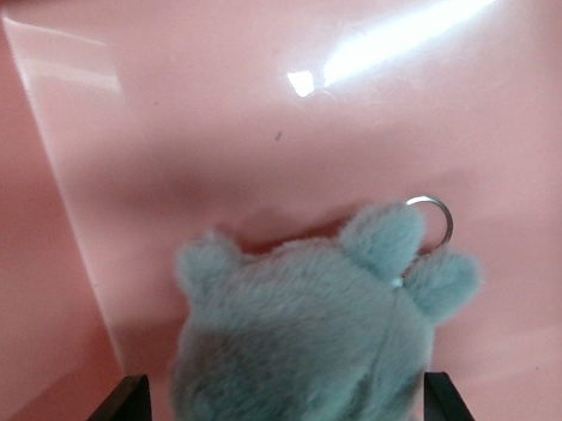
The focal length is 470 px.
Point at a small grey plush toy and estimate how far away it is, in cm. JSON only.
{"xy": [306, 342], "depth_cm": 12.7}
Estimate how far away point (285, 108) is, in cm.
17.2
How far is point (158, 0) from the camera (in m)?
0.162
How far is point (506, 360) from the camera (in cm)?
19.8
